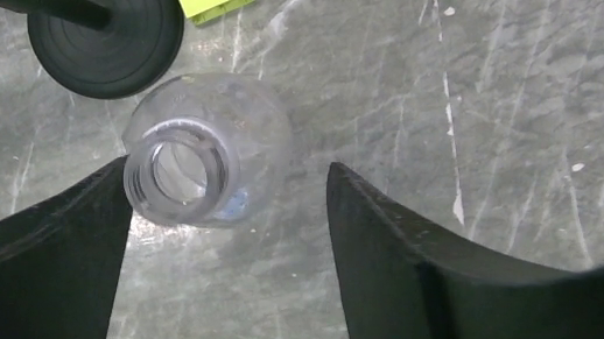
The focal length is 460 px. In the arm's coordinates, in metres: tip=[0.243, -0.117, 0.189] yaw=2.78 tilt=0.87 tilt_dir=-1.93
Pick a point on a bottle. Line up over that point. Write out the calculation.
Bottle: at (203, 163)
Going straight down, the gripper lands at: (232, 168)
Gap right in the image ≈ -0.007 m
Gap up in the image ≈ 0.004 m
Image right, in the arm's axes = (cos(yaw), sin(yaw)) = (cos(2.78), sin(2.78)) = (-0.935, 0.354)
Image up, in the arm's axes = (-sin(yaw), cos(yaw)) = (-0.354, -0.935)
Move = gap right × image right + gap up × image up = -0.007 × (-0.935, 0.354) + 0.004 × (-0.354, -0.935) = (0.005, -0.006) m
New position = tip + move = (0.243, -0.117) + (0.005, -0.006) = (0.248, -0.123) m
Length of the move = √(0.005² + (-0.006)²) = 0.008 m
Already lined up (within 0.02 m)? 0.008 < 0.02, so yes
